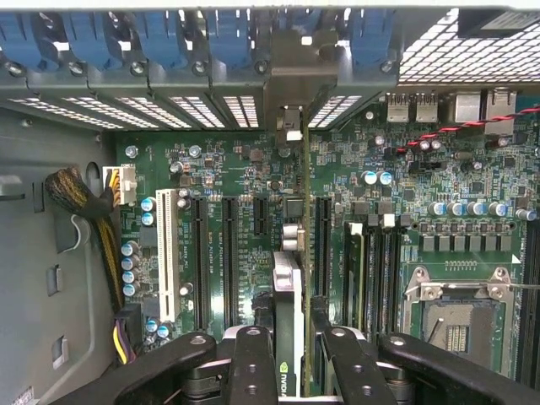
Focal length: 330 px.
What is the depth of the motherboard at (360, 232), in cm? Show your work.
Physical size ≈ 27.5 cm
Edge pixels: (121, 215), (524, 245)
Size in the image = sqrt((524 - 121)^2 + (245 - 215)^2) = 404 px
Depth = focal length * physical size / size in the image = 330 * 27.5 / 404 = 22.5 cm
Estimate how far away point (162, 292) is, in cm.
21.4
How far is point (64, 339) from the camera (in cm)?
17.5
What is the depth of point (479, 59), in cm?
14.4
